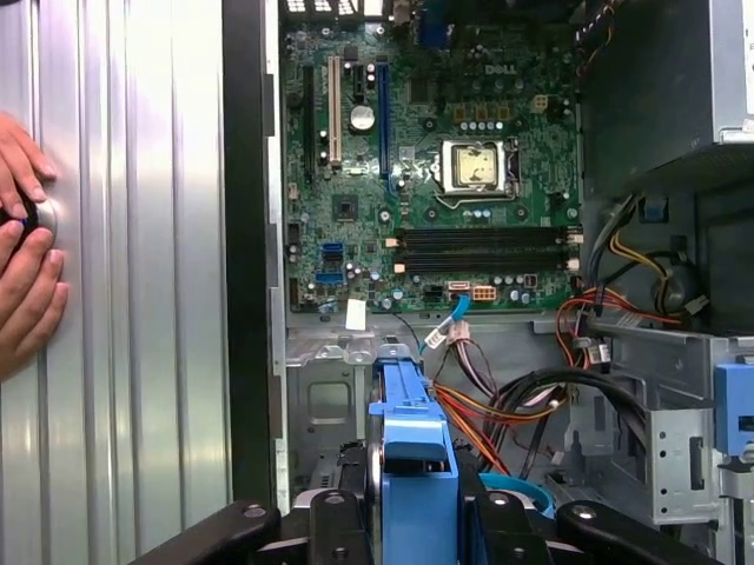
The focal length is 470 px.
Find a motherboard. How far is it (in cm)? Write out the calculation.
Pixel: (430, 152)
Edges: (430, 31), (433, 310)
Apparent span = √((433 − 430)² + (310 − 31)²) = 279 px
Real span ≈ 23.1 cm
Depth = focal length × real span ÷ apparent span = 470 × 23.1 ÷ 279 = 38.9 cm
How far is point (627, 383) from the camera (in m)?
0.325
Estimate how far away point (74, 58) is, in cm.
40.0
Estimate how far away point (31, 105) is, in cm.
39.8
